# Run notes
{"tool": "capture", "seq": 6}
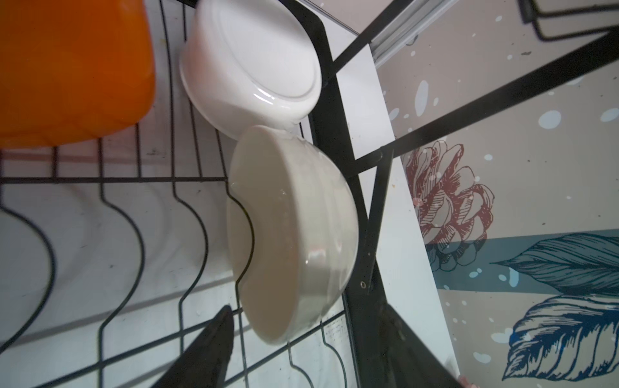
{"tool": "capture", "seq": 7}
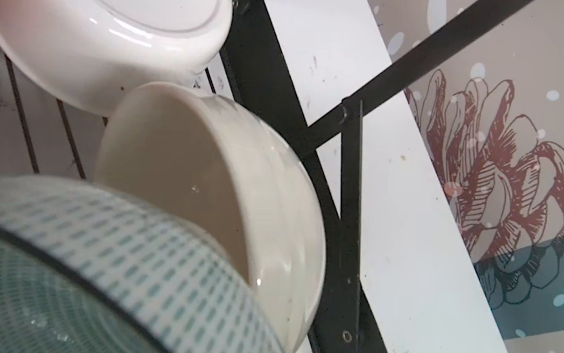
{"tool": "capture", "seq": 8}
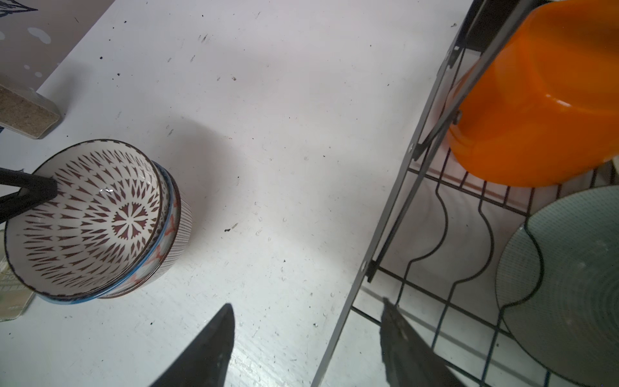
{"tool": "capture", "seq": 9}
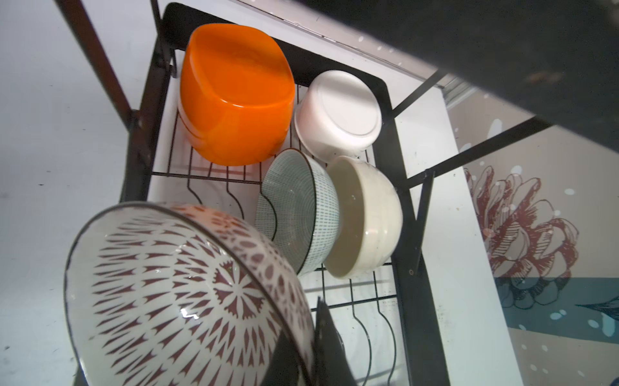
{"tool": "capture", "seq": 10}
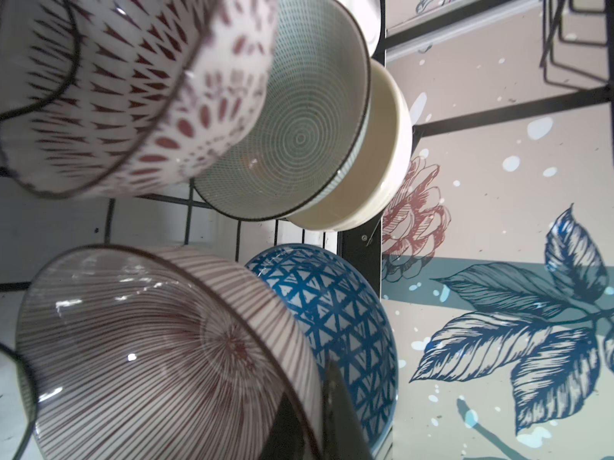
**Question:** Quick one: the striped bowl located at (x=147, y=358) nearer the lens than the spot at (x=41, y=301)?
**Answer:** no

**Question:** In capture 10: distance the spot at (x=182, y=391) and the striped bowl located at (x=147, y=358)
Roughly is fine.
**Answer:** 2 cm

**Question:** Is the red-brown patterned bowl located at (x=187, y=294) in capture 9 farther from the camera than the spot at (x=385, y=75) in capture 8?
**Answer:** no

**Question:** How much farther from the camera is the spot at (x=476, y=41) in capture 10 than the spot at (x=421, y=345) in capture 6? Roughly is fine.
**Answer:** 39 cm

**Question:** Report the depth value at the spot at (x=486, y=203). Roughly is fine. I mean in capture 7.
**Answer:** 50 cm

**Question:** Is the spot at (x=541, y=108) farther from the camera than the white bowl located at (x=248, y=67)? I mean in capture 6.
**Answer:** yes

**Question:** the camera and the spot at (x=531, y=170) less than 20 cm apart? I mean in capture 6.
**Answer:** no

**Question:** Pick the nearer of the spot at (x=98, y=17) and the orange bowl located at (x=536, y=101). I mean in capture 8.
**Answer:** the orange bowl located at (x=536, y=101)

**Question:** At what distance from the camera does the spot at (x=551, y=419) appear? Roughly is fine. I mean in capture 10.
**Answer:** 37 cm

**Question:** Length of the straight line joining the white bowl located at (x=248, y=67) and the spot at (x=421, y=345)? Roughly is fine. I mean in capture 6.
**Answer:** 16 cm

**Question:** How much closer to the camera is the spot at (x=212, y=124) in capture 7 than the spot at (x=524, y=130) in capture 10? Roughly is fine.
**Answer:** 27 cm

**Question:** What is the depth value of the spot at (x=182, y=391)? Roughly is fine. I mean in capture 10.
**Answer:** 13 cm

